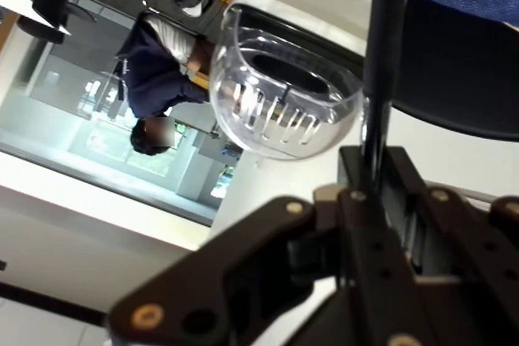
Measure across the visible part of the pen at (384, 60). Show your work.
True size ≈ 1.1 cm
Edge pixels: (365, 58), (399, 62)
Size in the image = √((399 - 365)² + (62 - 58)²) = 34 px
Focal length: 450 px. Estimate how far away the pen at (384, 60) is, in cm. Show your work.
Depth = focal length × true size / size in the image = 450 × 1.1 / 34 = 14.6 cm
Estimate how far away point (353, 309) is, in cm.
8.5
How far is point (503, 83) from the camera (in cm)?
91.0
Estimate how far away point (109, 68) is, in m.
5.09
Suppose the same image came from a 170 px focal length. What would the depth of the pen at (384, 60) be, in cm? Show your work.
Depth = focal length × true size / size in the image = 170 × 1.1 / 34 = 5.5 cm
